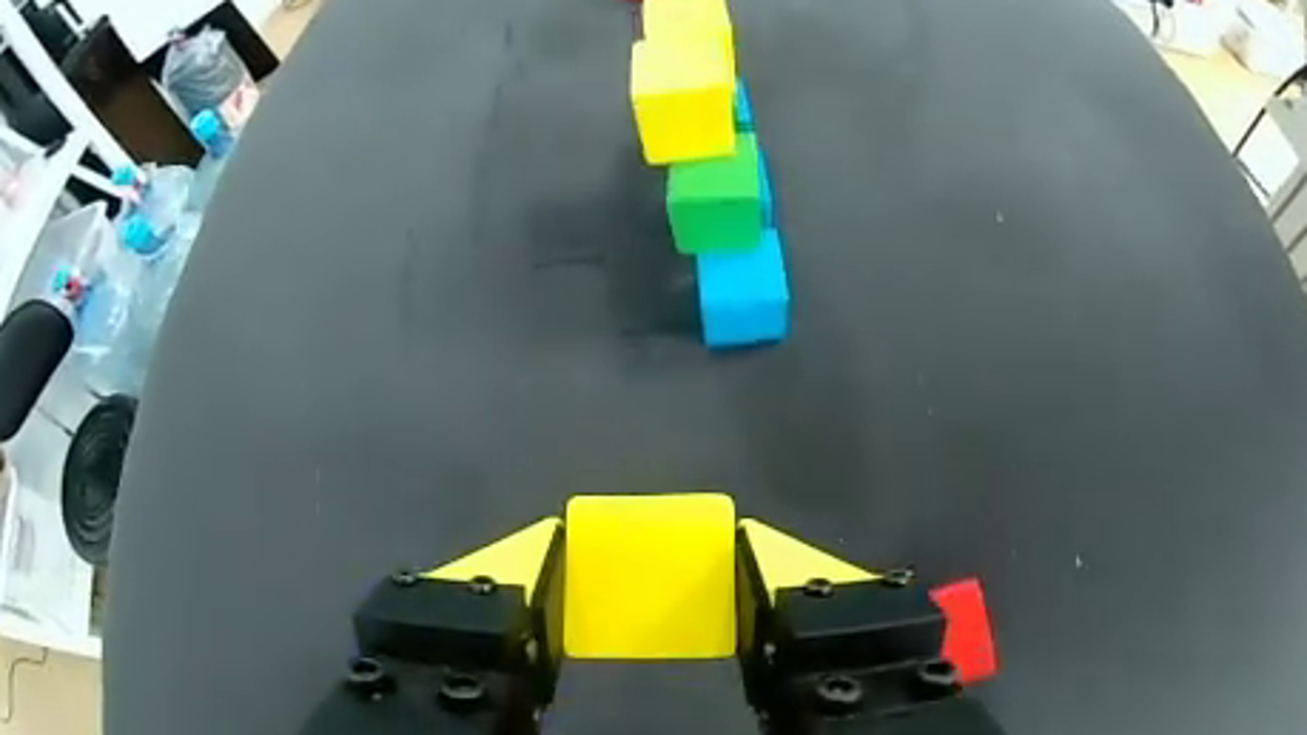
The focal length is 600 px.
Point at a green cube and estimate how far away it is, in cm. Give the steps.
Pixel: (713, 195)
Edges: (666, 199), (760, 189)
Size in the image = sqrt((760 - 666)**2 + (199 - 189)**2) = 95 px
Real size ~ 3.0 cm
Depth = focal length * real size / size in the image = 600 * 3.0 / 95 = 18.9 cm
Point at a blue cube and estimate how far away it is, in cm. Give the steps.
Pixel: (744, 300)
Edges: (698, 294), (788, 283)
Size in the image = sqrt((788 - 698)**2 + (294 - 283)**2) = 91 px
Real size ~ 3.1 cm
Depth = focal length * real size / size in the image = 600 * 3.1 / 91 = 20.4 cm
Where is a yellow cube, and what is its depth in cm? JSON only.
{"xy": [650, 559], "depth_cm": 9.6}
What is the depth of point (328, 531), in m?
0.205
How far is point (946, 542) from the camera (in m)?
0.175
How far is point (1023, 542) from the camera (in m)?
0.169
